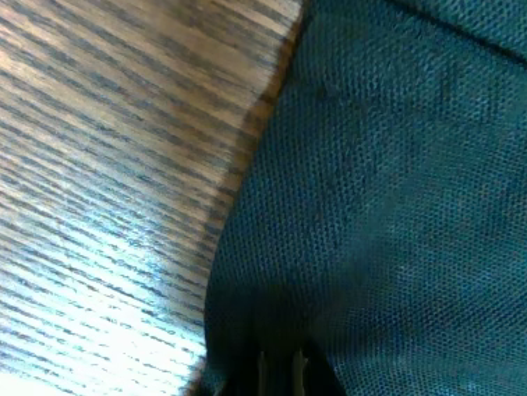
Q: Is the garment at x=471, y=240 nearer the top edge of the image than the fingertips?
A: yes
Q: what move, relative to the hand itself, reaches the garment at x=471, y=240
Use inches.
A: right 1.6 inches, up 1.0 inches and forward 0.3 inches
